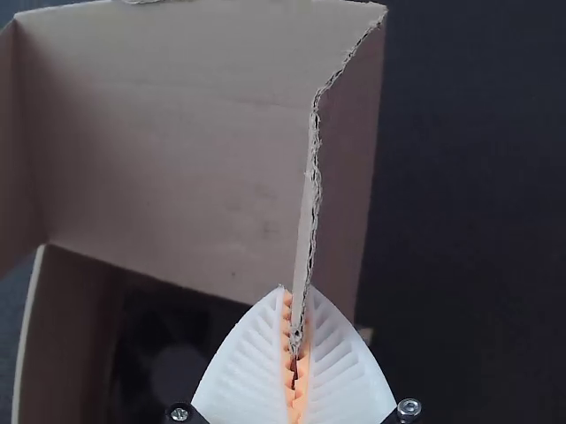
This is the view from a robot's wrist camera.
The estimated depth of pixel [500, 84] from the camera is 11.5 inches.
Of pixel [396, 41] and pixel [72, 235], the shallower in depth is pixel [72, 235].
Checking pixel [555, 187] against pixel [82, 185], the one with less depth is pixel [82, 185].
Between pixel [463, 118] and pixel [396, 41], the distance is 2.9 inches.
